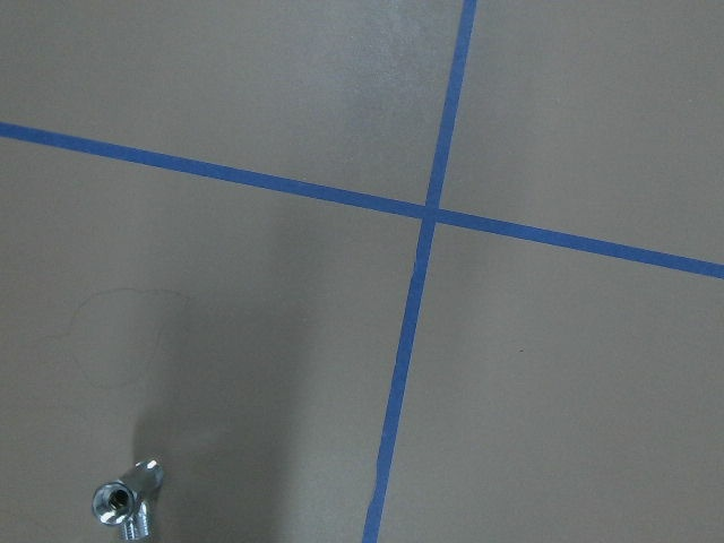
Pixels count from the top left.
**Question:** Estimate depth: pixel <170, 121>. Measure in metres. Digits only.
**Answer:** 0.374

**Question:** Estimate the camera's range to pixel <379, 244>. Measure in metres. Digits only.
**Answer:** 0.374

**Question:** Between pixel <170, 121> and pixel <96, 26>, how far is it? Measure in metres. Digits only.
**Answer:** 0.089

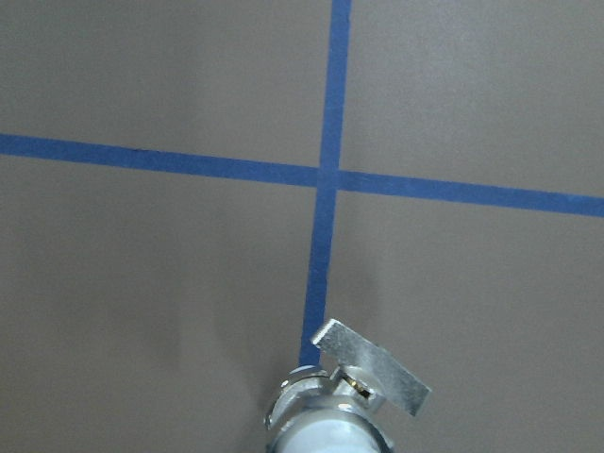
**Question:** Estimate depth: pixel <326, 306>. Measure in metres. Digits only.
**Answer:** 0.225

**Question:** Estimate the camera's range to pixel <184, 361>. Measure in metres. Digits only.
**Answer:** 0.222

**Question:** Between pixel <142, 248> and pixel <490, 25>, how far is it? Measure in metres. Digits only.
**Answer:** 0.218

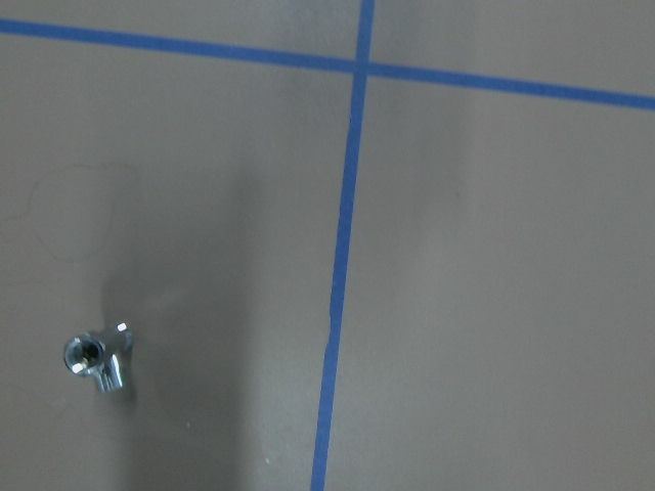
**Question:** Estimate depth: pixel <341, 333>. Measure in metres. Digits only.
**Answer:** 0.353

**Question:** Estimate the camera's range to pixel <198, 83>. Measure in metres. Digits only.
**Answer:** 0.346

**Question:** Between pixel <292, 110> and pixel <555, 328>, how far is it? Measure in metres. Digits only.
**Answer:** 0.258

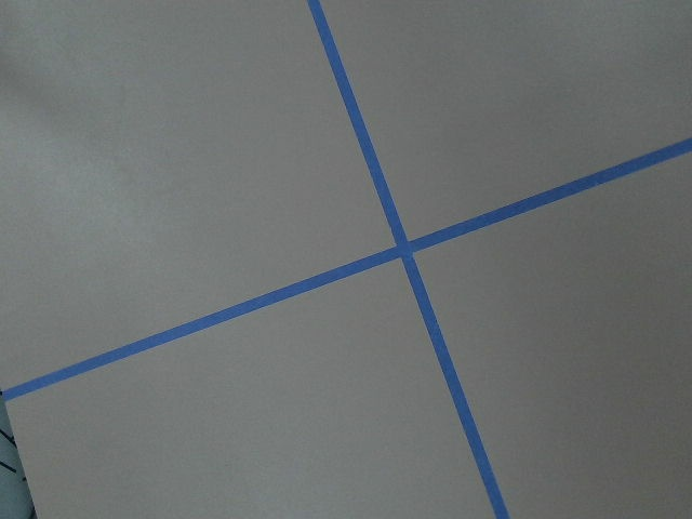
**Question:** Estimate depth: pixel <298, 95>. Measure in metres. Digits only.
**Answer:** 0.436

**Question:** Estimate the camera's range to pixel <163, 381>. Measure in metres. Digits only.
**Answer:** 0.445

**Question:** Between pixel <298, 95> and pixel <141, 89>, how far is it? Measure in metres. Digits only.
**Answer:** 0.148

